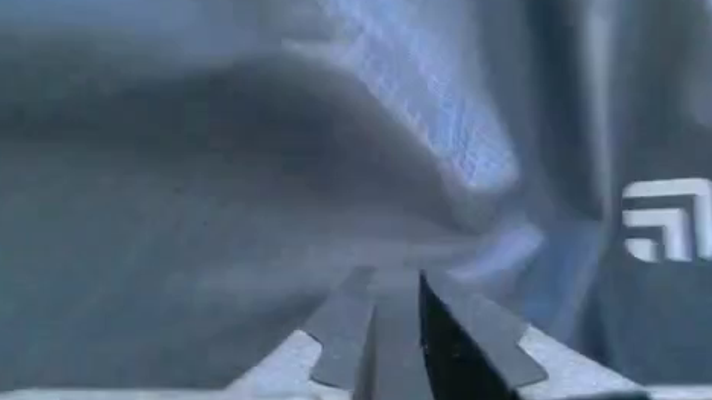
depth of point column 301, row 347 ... 2.7 in.
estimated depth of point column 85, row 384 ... 5.8 in.
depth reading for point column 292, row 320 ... 7.0 in.
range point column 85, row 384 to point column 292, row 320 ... 2.6 in.
